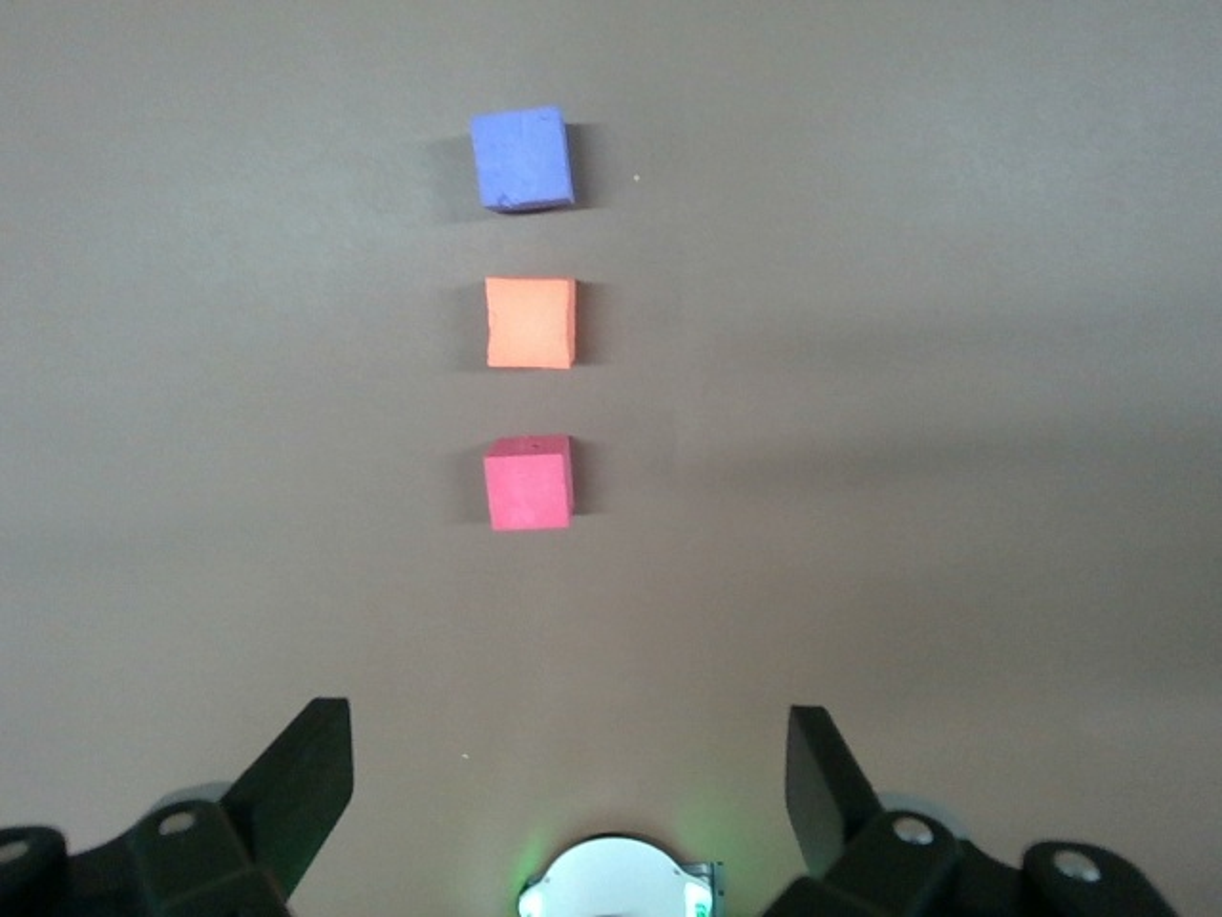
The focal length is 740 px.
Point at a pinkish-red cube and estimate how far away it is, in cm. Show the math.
Position in the image: (529, 482)
Edges: (486, 486), (574, 481)
Size in the image = √((574 − 486)² + (486 − 481)²) = 88 px
Physical size ≈ 6.7 cm
Distance = focal length × physical size ÷ size in the image = 740 × 6.7 ÷ 88 = 56.3 cm
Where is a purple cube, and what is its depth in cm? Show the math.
Position in the image: (522, 157)
Edges: (516, 112), (528, 210)
Size in the image = √((528 − 516)² + (210 − 112)²) = 99 px
Physical size ≈ 6.3 cm
Distance = focal length × physical size ÷ size in the image = 740 × 6.3 ÷ 99 = 47.1 cm
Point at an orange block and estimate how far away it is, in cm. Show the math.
Position in the image: (529, 321)
Edges: (531, 277), (531, 367)
Size in the image = 367 − 277 = 90 px
Physical size ≈ 6.4 cm
Distance = focal length × physical size ÷ size in the image = 740 × 6.4 ÷ 90 = 52.6 cm
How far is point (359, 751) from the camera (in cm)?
69.3
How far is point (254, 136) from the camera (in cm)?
55.0
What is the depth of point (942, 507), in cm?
62.8
